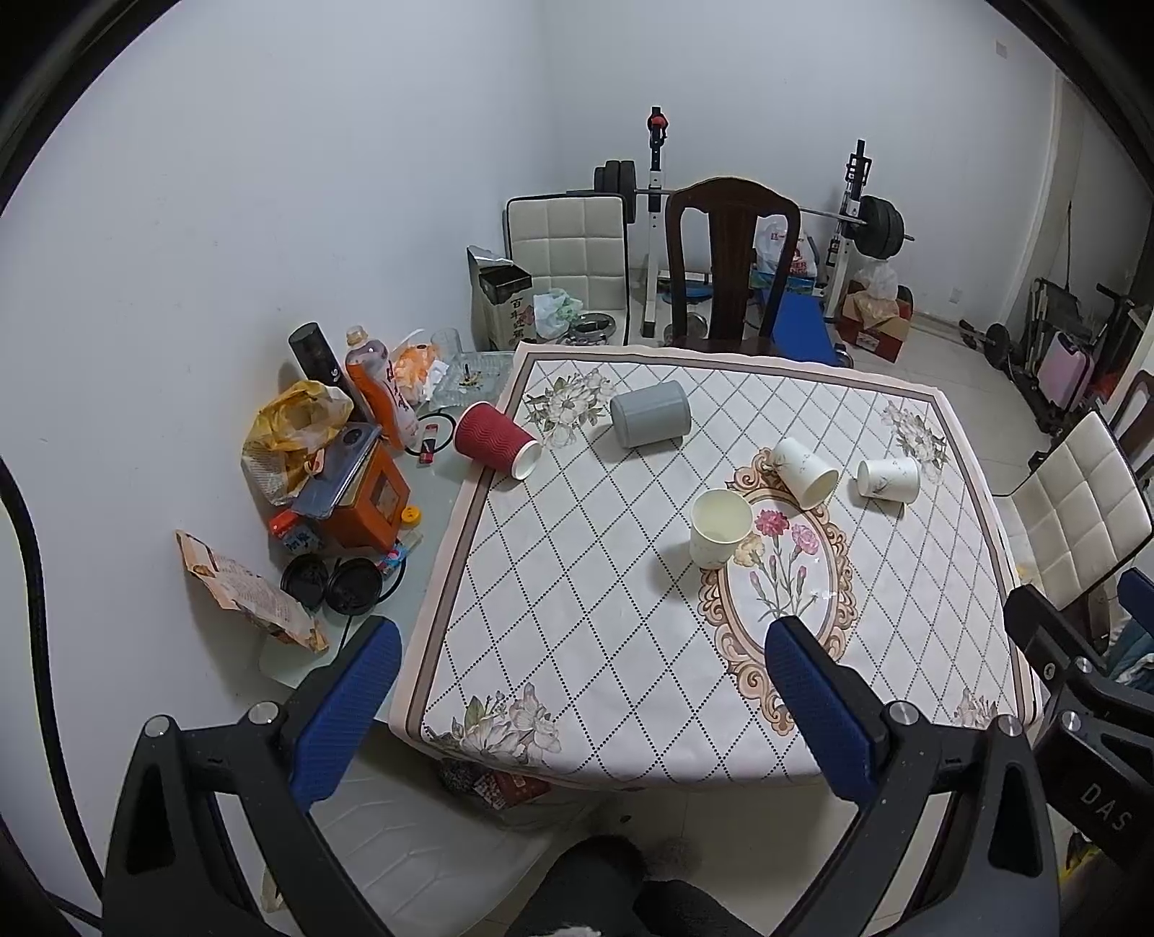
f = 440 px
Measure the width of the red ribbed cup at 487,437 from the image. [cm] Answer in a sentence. The true width of the red ribbed cup at 487,437 is 7.3cm.
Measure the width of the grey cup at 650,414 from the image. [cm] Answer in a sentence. The true width of the grey cup at 650,414 is 7.9cm.
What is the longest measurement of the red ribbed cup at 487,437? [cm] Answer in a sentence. The maximum extent of the red ribbed cup at 487,437 is roughly 13.0cm.
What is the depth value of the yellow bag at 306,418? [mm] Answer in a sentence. Seen from the camera, the yellow bag at 306,418 lies at a depth of 550mm.
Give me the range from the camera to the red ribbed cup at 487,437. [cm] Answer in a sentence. Measured from the camera, the red ribbed cup at 487,437 is 61.4cm away.
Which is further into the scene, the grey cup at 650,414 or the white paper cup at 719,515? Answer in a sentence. Comparing the grey cup at 650,414 with the white paper cup at 719,515, the object at greater depth is the grey cup.
